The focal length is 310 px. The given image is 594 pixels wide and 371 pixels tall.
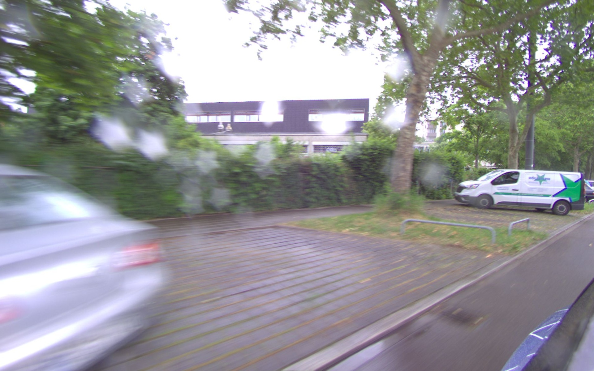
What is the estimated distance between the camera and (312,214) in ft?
31.2

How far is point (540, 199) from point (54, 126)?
24648 mm

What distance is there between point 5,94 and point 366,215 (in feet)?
30.4

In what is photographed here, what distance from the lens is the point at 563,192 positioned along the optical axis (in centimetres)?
1364

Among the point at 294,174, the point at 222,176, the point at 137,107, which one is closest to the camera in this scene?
the point at 222,176

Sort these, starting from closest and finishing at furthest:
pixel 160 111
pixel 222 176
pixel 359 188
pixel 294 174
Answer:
pixel 222 176 → pixel 294 174 → pixel 359 188 → pixel 160 111

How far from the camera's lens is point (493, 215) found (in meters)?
11.8

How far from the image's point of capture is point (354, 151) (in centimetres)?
1377

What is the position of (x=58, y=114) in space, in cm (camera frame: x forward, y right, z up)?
(1666, -1272, 354)

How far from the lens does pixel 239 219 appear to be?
328 inches

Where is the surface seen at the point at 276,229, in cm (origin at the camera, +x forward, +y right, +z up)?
(735, -40, -110)

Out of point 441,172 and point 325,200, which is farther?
point 441,172

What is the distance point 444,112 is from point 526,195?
973 centimetres

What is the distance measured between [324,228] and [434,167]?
42.1ft

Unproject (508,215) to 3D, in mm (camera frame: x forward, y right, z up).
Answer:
(12310, 8647, -1275)

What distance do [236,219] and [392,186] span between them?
4.58m

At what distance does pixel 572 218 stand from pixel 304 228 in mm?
11953

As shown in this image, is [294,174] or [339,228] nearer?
[339,228]

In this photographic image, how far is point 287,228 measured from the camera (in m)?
7.44

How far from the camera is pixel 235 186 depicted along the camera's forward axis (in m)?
9.55

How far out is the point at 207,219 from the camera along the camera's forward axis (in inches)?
323

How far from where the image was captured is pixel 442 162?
722 inches

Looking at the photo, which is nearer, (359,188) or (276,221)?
(276,221)
